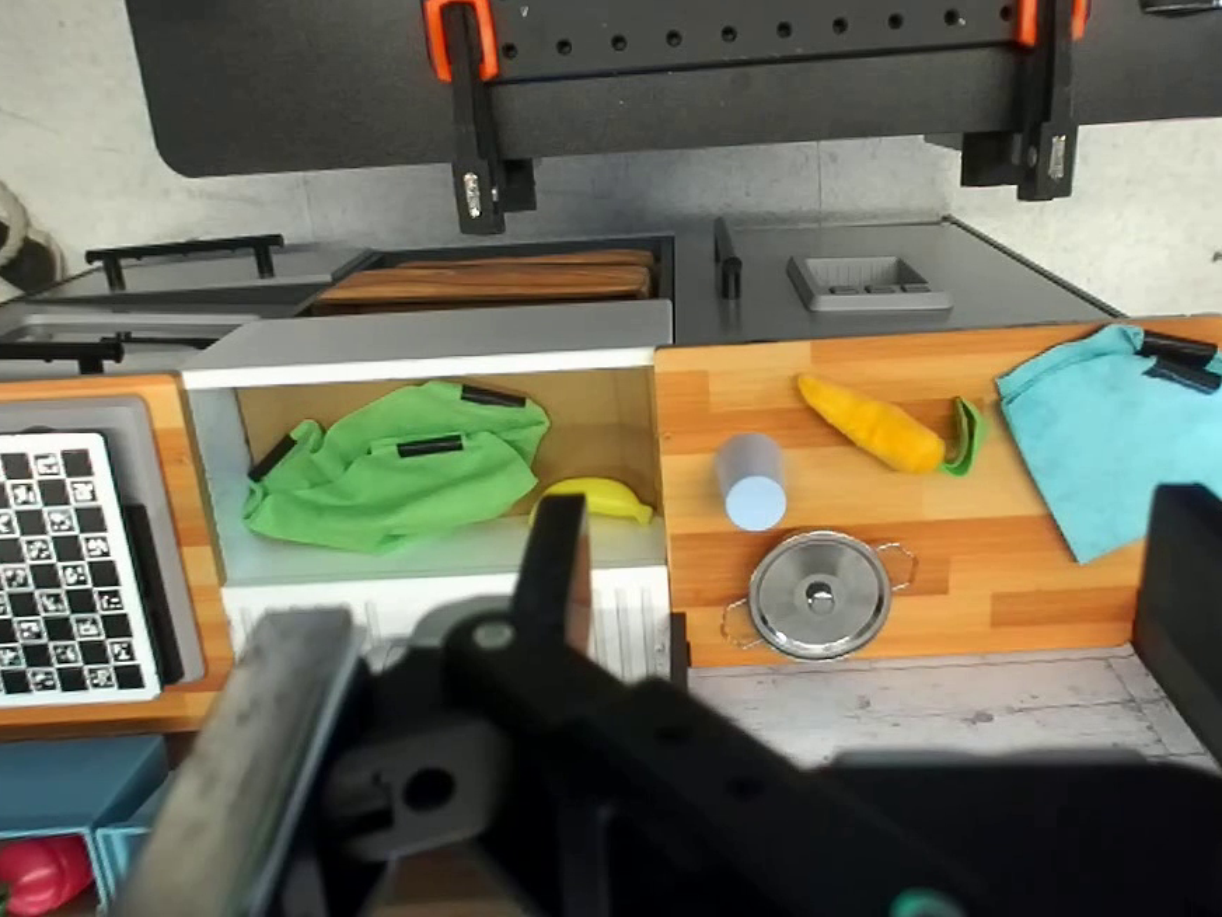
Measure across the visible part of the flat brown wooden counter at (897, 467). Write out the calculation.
Real size ≈ 23.7 cm
Edge pixels: (890, 335), (909, 655)
Apparent size = √((909 - 890)² + (655 - 335)²) = 321 px
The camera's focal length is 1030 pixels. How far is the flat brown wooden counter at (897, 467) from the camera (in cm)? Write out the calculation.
Depth = focal length × real size / apparent size = 1030 × 23.7 / 321 = 76.0 cm
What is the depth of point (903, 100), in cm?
50.4
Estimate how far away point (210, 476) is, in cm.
78.3
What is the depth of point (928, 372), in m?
0.703
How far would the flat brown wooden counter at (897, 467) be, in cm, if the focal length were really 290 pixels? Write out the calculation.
Depth = focal length × real size / apparent size = 290 × 23.7 / 321 = 21.4 cm
